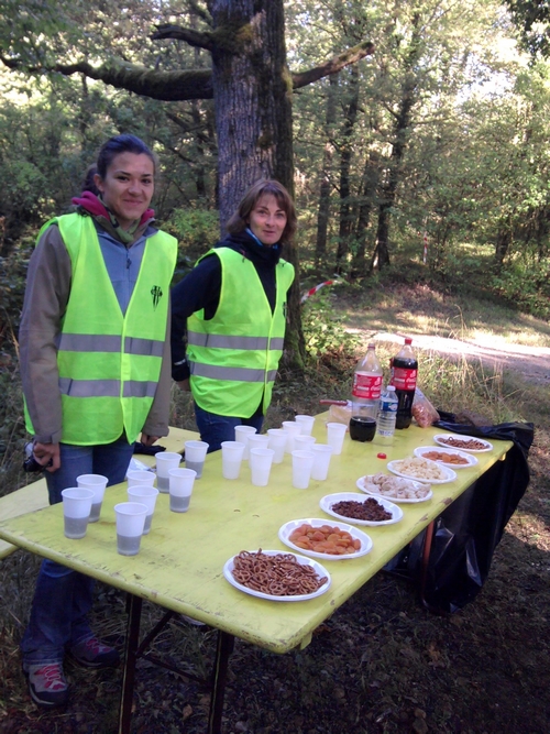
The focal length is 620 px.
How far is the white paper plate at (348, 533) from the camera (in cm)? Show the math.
Endpoints: (278, 533), (372, 545)
Real size ≈ 30.2 cm
Size in the image = √((372 − 278)² + (545 − 533)²) = 95 px
Depth = focal length × real size / size in the image = 620 × 30.2 / 95 = 197.1 cm
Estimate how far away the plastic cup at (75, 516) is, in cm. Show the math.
Endpoints: (77, 487), (71, 539)
Real size ≈ 15.4 cm
Size in the image = √((77 − 71)² + (539 − 487)²) = 52 px
Depth = focal length × real size / size in the image = 620 × 15.4 / 52 = 183.6 cm
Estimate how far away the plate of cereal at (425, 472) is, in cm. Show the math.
Endpoints: (390, 462), (455, 479)
Real size ≈ 29.7 cm
Size in the image = √((455 − 390)² + (479 − 462)²) = 67 px
Depth = focal length × real size / size in the image = 620 × 29.7 / 67 = 274.8 cm
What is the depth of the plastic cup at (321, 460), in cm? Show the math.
Endpoints: (322, 444), (321, 481)
Real size ≈ 15.1 cm
Size in the image = √((322 − 321)² + (481 − 444)²) = 37 px
Depth = focal length × real size / size in the image = 620 × 15.1 / 37 = 253.0 cm
